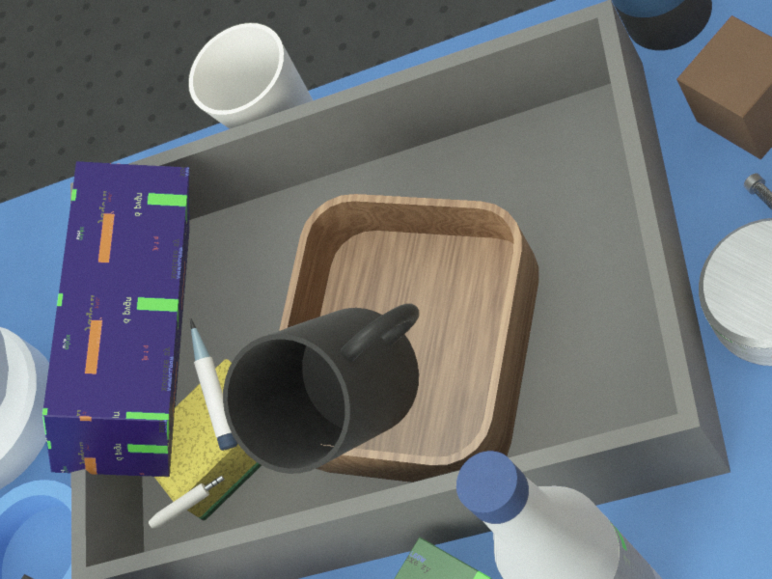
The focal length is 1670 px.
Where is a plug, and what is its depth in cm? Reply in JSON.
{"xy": [182, 504], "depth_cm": 105.8}
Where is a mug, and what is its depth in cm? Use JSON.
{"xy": [306, 394], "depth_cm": 104.6}
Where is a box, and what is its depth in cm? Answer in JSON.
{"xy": [119, 321], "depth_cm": 105.6}
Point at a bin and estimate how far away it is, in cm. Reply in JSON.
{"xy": [451, 327], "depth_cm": 105.9}
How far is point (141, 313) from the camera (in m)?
1.06
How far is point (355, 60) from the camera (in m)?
2.06
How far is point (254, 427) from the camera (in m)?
0.98
